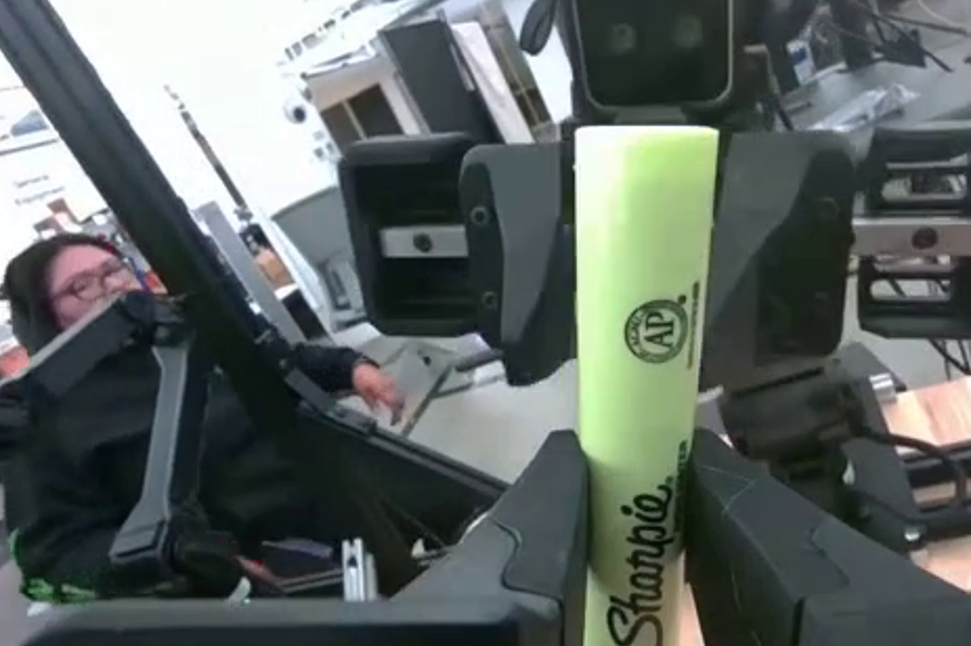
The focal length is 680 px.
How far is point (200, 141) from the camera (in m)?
3.70
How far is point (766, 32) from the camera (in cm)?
18.6
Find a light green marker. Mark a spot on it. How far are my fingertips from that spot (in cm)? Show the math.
Where the fingertips would meet: at (631, 451), depth ≈ 10.9 cm
Light green marker: at (644, 166), depth ≈ 7.9 cm
Ahead = object depth - fingertip depth = 7.9 - 10.9 = -3.0 cm
Right of the fingertips ≈ -0.1 cm
Down from the fingertips ≈ -3.8 cm
Distance = √(ahead² + right² + down²) = √((-3.0)² + (-0.1)² + (-3.8)²) = 4.8 cm
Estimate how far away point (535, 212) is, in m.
0.17
